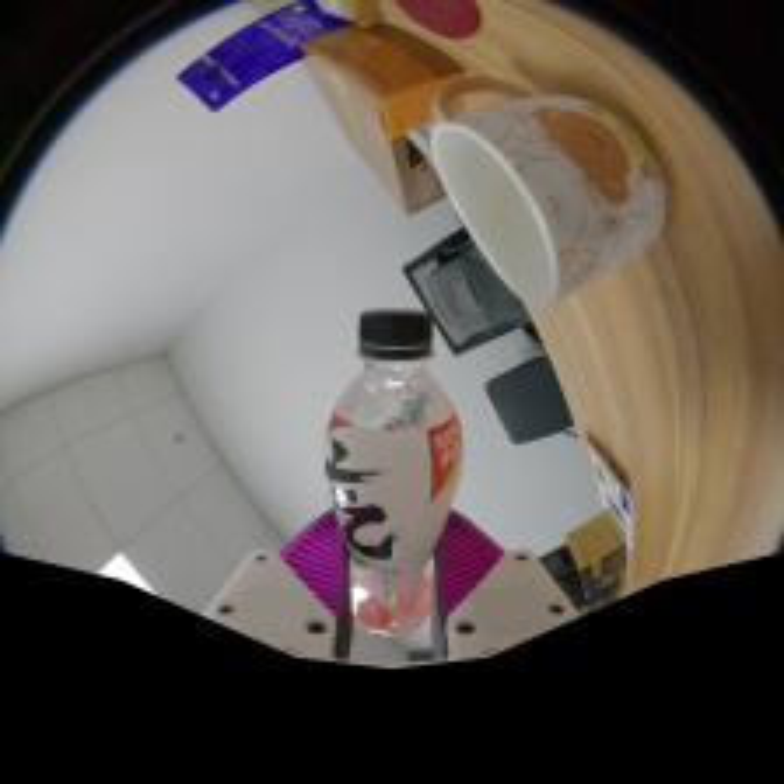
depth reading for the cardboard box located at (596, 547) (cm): 37.9
